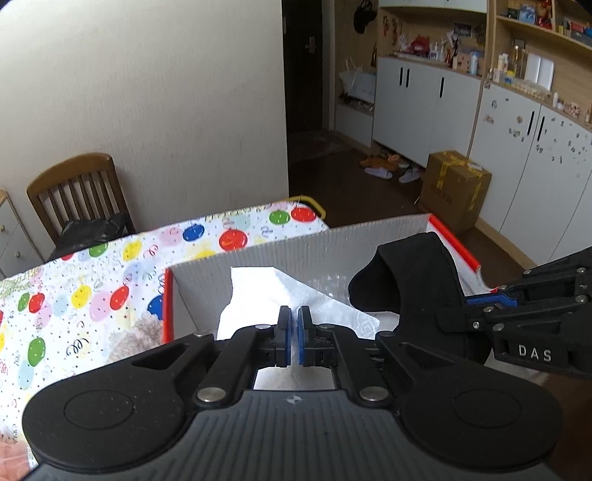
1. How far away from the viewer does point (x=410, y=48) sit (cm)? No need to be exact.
Close to 174cm.
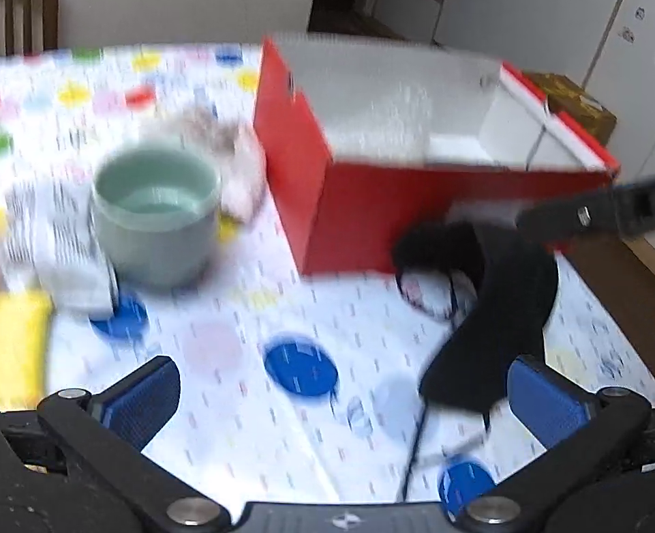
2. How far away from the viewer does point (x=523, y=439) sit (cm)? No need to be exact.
Close to 31cm.
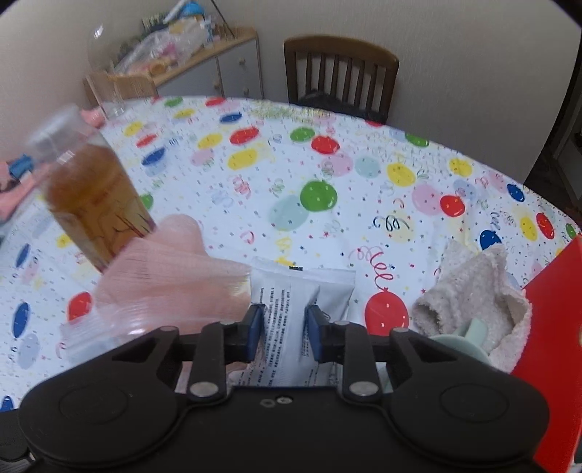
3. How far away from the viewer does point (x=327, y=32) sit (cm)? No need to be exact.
Close to 77cm.
